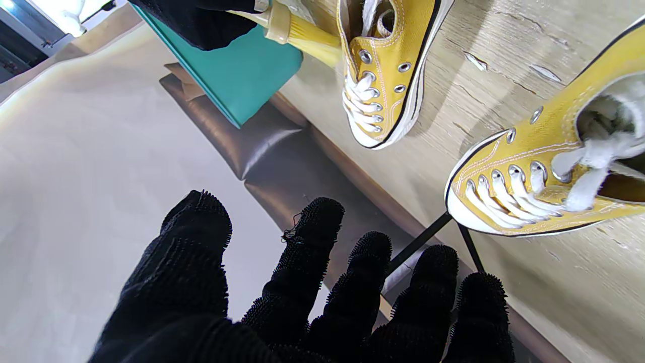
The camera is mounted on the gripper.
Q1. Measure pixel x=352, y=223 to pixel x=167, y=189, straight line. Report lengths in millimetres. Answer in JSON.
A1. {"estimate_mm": 456}

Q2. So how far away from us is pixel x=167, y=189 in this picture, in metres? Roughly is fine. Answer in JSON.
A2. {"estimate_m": 0.67}

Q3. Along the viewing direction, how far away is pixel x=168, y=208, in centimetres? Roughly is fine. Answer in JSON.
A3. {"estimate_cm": 66}

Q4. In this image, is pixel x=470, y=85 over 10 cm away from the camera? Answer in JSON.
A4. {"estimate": true}

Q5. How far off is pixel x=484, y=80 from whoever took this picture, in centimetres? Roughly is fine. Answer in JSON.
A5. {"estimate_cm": 19}

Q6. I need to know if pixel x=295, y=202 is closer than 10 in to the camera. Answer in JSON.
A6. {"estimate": false}

